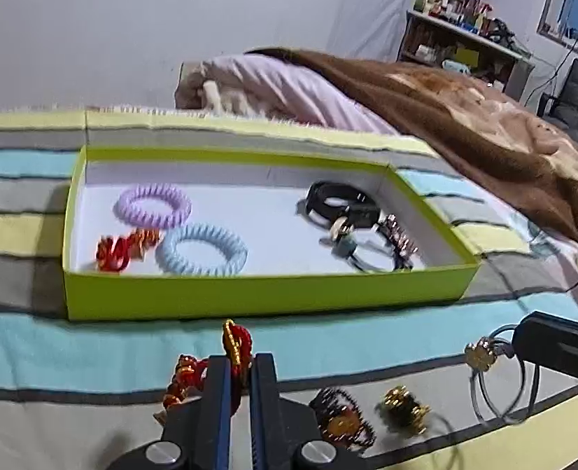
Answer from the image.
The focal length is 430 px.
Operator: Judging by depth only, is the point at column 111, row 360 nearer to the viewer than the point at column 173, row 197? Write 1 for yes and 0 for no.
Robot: 1
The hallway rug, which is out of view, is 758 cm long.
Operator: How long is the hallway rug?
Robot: The hallway rug is 758 cm long.
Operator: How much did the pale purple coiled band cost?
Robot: The photo can't tell us what it cost.
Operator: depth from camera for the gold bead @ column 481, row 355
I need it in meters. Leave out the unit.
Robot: 0.189
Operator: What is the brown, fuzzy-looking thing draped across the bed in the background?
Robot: It looks like a blanket.
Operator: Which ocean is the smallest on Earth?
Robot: The Arctic Ocean
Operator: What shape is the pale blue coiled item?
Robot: A round ring
